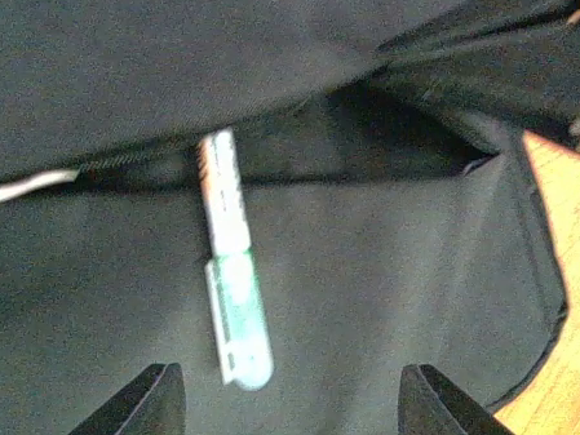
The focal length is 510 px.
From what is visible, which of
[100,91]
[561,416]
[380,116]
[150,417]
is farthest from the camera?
[561,416]

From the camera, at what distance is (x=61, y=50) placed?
0.160m

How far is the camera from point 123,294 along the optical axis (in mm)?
165

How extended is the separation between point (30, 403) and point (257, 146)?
11.2 centimetres

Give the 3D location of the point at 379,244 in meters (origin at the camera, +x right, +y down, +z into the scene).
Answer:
(0.034, 0.010, 0.194)

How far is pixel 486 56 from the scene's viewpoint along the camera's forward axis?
0.130 metres

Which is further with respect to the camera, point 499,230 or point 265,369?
point 499,230

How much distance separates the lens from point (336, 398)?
188 mm

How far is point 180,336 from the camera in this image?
0.548ft

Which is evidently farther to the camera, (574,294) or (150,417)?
(574,294)

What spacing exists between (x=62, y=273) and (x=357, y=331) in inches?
4.15

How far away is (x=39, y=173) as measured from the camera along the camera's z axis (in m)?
0.159

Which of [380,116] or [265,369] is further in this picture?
[380,116]

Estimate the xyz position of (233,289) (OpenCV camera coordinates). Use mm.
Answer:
(-18, 23, 165)

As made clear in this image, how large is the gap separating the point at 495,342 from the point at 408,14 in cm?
14.9

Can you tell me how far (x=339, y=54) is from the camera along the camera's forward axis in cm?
17.3

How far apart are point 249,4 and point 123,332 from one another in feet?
0.392

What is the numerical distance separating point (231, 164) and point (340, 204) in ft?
0.148

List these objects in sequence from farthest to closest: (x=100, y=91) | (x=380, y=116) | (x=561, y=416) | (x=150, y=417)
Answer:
(x=561, y=416), (x=380, y=116), (x=100, y=91), (x=150, y=417)

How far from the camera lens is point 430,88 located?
153 millimetres

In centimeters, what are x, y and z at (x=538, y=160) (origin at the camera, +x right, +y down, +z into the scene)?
(18.8, -4.3, 38.0)

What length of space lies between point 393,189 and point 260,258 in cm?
6.1

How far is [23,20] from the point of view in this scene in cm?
16.0
